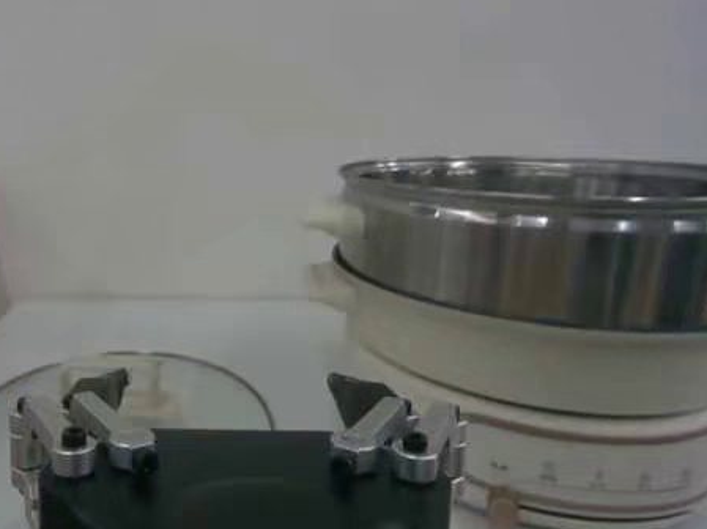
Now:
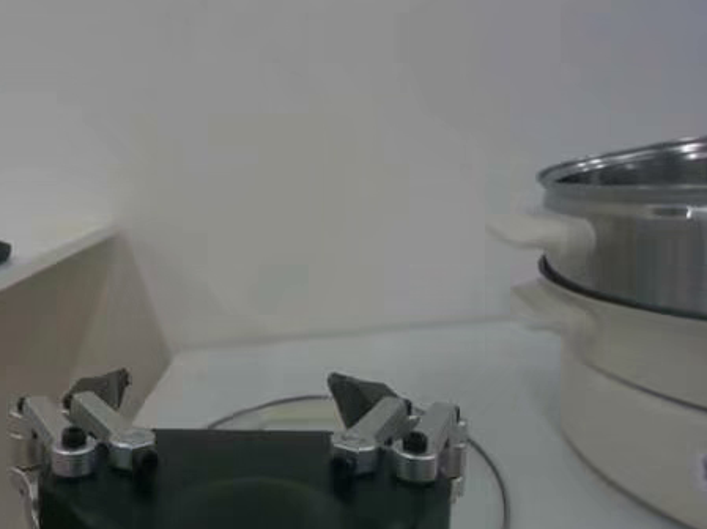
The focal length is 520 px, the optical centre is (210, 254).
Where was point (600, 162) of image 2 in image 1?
[395, 166]
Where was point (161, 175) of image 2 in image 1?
[15, 116]
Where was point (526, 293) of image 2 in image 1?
[319, 273]
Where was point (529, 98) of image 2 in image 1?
[369, 99]
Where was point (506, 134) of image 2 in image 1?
[346, 129]
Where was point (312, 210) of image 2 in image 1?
[165, 174]
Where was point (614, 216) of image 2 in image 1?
[382, 209]
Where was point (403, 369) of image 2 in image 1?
[224, 334]
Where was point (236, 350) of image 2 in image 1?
[75, 304]
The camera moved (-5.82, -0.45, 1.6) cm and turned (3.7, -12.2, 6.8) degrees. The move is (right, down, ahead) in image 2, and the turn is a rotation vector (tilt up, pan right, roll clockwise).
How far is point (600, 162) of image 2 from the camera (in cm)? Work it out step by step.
Same point in image 1: (395, 166)
Lens distortion: small
Without the rotation = (395, 166) rotated by (-3.7, 12.2, -6.8) degrees = (518, 163)
Shift in x = 518 - 600 = -82 px
Pixels from centre = 518 - 210 = 308 px
Depth = (focal length * move right - pixels from centre * move ahead) / shift = (520 * (-5.82) - 308 * 1.6) / (-82) = (-3026.4 - 492.8) / (-82) = -3519.2 / (-82) = 42.9 cm
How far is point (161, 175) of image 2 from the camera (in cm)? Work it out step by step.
Same point in image 1: (15, 116)
Lens distortion: small
Without the rotation = (15, 116) rotated by (-3.7, 12.2, -6.8) degrees = (123, 174)
Shift in x = 123 - 161 = -38 px
Pixels from centre = 123 - 210 = -87 px
Depth = (focal length * move right - pixels from centre * move ahead) / shift = (520 * (-5.82) - (-87) * 1.6) / (-38) = (-3026.4 - (-139.2)) / (-38) = -2887.2 / (-38) = 76.0 cm
